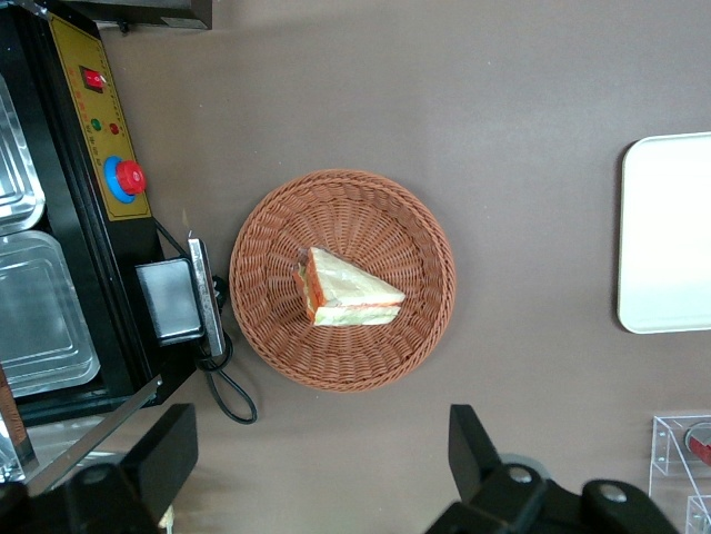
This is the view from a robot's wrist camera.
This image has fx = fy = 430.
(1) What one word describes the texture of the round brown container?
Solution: Woven
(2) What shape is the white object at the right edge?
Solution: It looks rectangular with rounded corners.
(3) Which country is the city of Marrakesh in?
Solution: Marrakesh is in Morocco.
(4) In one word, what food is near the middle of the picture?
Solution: Sandwich
(5) Looking at this photo, what's the depth of the sandwich at column 347, row 292?
Solution: The sandwich at column 347, row 292 sits about 0.506 metres away.
